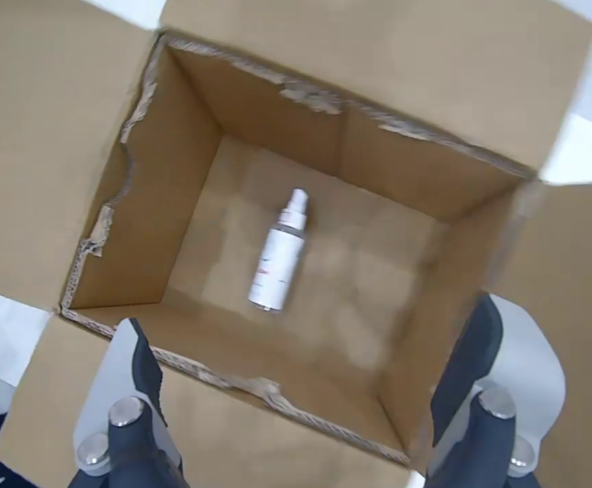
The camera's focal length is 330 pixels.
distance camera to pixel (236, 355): 0.307 m
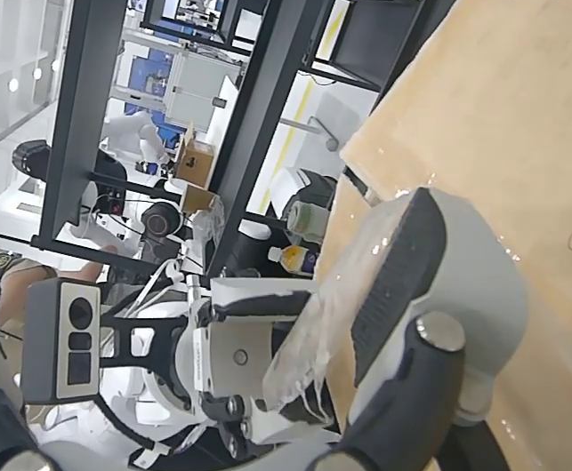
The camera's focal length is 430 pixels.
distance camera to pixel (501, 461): 0.090 m
